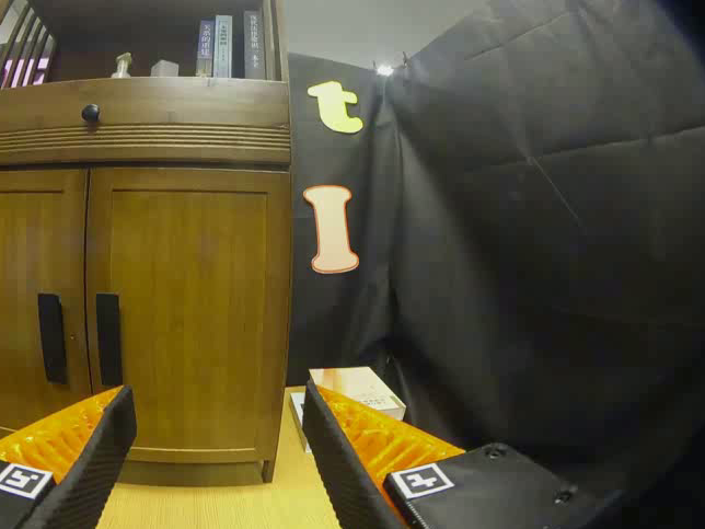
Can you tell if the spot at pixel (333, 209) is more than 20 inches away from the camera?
Yes
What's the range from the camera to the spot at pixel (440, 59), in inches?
Relative to the camera, the spot at pixel (440, 59) sits at a depth of 40.2 inches.
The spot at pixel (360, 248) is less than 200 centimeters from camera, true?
Yes
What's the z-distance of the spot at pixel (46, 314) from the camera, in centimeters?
Looking through the camera, the spot at pixel (46, 314) is about 30.6 centimeters away.
